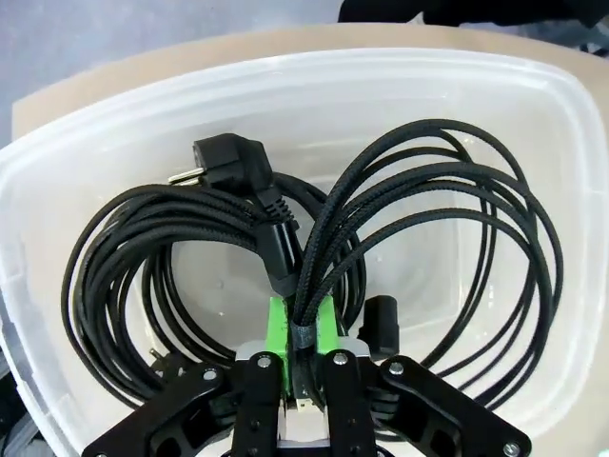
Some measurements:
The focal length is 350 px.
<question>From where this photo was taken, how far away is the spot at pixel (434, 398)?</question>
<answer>8.7 cm</answer>
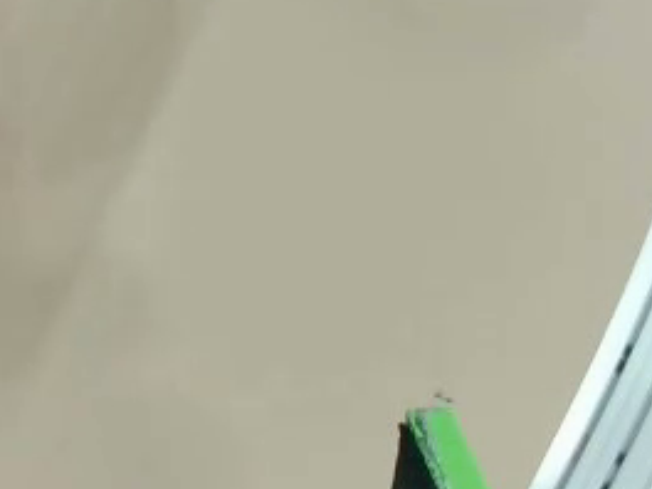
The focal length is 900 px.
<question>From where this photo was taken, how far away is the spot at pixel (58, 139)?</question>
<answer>39.6 cm</answer>
